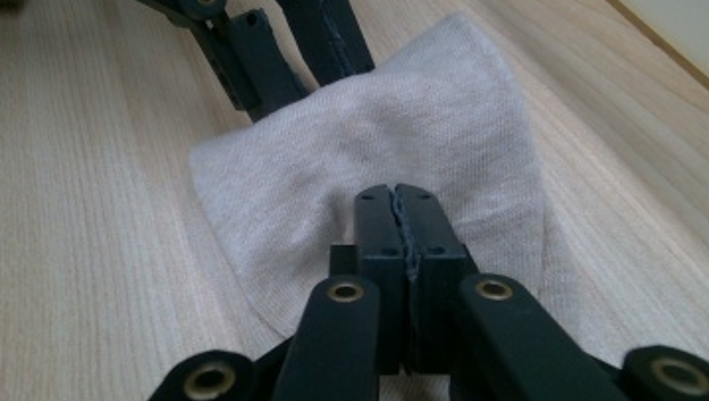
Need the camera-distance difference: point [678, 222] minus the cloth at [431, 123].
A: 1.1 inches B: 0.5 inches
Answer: A
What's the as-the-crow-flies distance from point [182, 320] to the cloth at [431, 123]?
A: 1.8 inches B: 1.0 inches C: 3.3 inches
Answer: C
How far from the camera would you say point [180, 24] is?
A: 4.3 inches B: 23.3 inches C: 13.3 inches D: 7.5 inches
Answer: A
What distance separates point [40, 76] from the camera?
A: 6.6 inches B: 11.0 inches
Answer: A
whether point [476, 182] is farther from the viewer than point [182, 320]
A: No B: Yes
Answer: A
